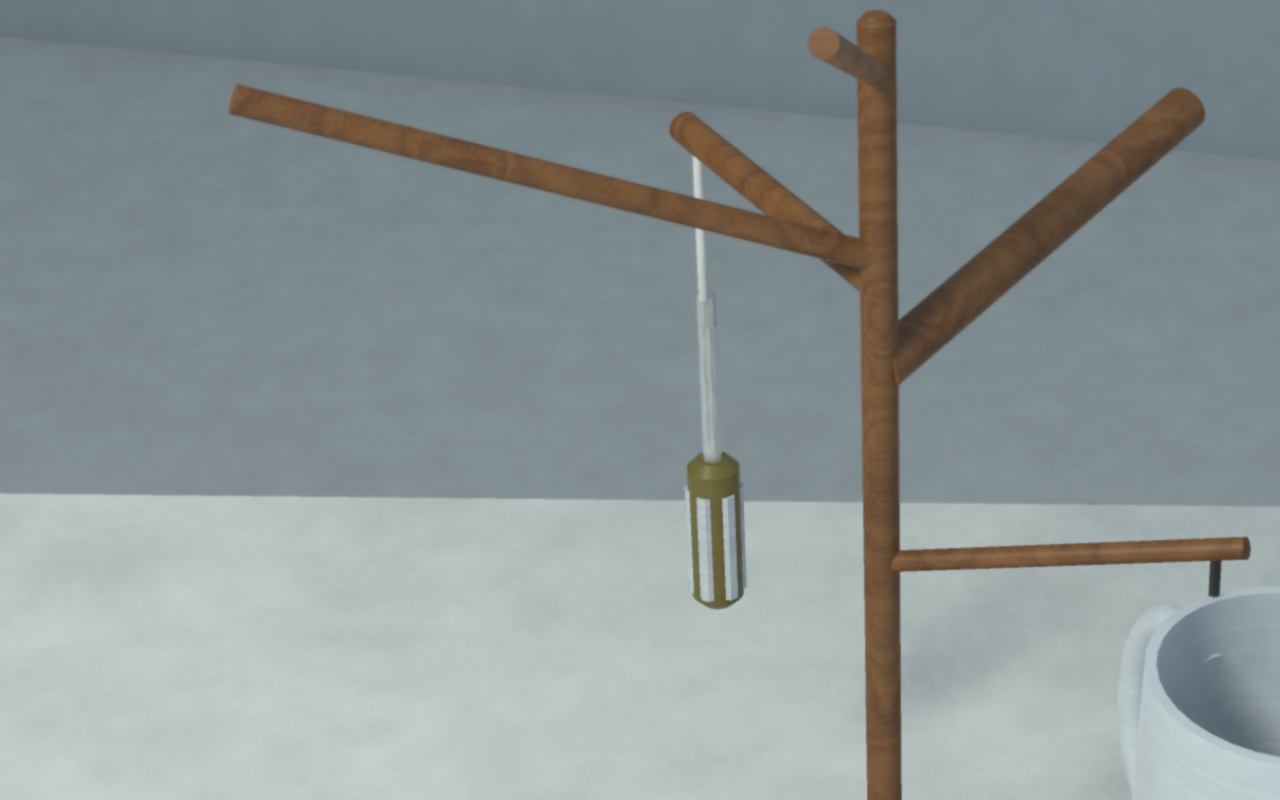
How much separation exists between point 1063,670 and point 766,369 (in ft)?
6.55

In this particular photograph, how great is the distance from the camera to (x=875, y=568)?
0.81 m

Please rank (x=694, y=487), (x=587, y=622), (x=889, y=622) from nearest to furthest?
1. (x=889, y=622)
2. (x=694, y=487)
3. (x=587, y=622)

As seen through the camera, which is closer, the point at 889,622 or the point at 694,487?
the point at 889,622

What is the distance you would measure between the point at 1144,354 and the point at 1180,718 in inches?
92.32

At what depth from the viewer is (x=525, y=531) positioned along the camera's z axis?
115.9 cm

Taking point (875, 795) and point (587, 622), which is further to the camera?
point (587, 622)

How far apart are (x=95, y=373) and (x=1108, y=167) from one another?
7.839 ft

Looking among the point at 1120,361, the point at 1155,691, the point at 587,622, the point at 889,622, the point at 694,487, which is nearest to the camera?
the point at 1155,691

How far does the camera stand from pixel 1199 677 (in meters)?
0.78

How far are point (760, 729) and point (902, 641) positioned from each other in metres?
0.08

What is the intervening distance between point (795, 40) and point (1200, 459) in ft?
3.28

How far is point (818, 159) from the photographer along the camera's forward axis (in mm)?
3530

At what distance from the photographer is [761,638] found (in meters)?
1.08

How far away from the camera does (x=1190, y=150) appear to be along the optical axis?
11.473ft

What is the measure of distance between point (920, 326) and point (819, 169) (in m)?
2.73

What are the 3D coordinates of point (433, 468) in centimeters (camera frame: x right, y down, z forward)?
(-20.5, 6.8, 288.8)

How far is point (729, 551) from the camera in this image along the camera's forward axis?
0.91m

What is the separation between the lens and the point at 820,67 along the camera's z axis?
3622mm

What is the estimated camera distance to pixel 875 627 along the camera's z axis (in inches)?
32.17

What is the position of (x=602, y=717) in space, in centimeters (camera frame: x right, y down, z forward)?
(-1.3, 11.3, 104.0)

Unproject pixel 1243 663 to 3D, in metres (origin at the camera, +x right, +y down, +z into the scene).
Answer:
(0.162, 0.071, 0.780)

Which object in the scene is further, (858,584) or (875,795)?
(858,584)
